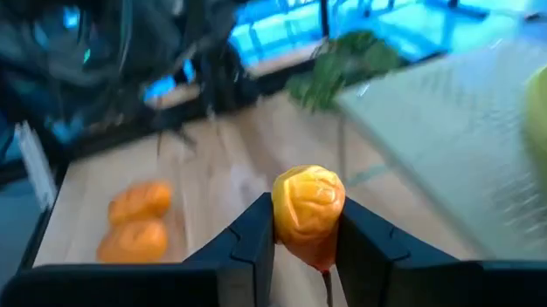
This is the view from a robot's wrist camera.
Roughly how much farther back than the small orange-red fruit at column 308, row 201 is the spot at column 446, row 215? 10.1 cm
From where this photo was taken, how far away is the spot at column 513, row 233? 16.9 cm
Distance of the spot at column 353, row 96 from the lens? 30.4 cm
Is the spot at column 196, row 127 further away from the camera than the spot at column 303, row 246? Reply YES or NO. YES
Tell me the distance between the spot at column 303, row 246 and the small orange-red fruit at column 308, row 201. 1.4 cm
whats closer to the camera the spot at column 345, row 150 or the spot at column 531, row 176 the spot at column 531, row 176
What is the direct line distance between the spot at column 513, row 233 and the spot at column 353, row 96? 18.5 cm
